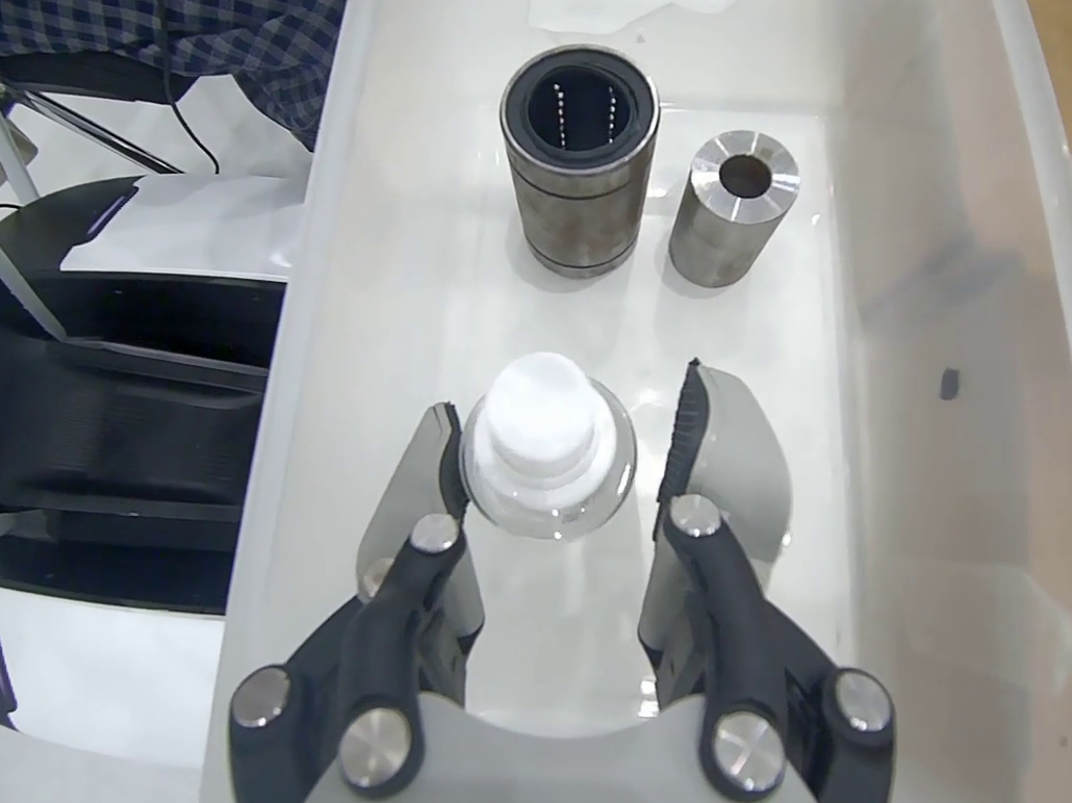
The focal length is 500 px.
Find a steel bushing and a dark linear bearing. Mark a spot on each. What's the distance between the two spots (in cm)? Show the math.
Steel bushing: at (736, 209), depth ≈ 16.9 cm
Dark linear bearing: at (580, 174), depth ≈ 15.2 cm
Gap in the image plane ≈ 5.4 cm
Depth gap = 16.9 − 15.2 = 1.7 cm
Distance = √(gap in the image plane² + depth gap²) = √(5.4² + 1.7²) = 5.7 cm
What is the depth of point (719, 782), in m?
0.054
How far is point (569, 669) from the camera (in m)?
0.191
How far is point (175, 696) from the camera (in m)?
0.398
